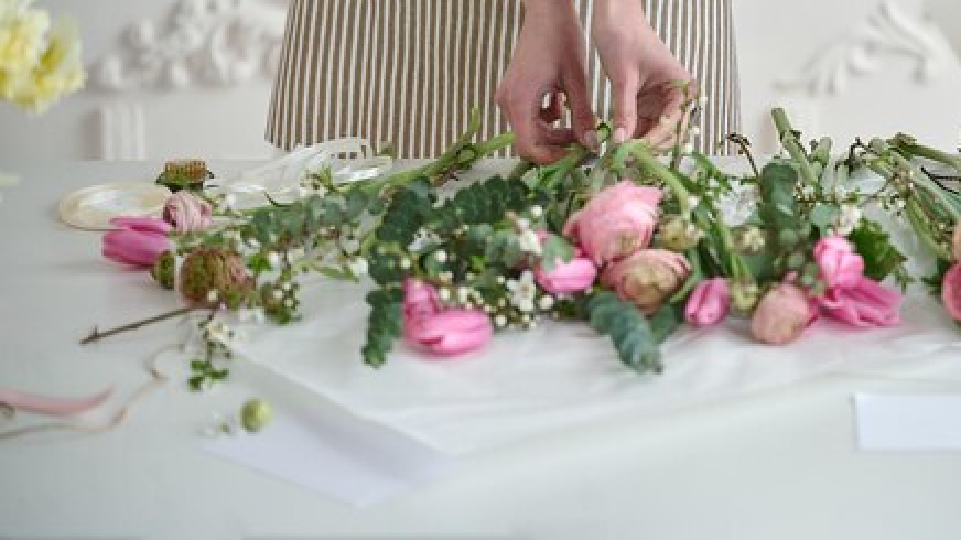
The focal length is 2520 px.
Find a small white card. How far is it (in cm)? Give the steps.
Pixel: (336, 455)
Opposite edges: (208, 441), (452, 470)
Size in pixels = sqrt((452 - 208)^2 + (470 - 441)^2) = 246 px
True size ≈ 18.8 cm
Depth = focal length * true size / size in pixels = 2520 * 18.8 / 246 = 192.6 cm
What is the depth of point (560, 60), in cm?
263.9
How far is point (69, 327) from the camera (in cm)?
214.5
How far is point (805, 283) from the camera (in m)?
2.08
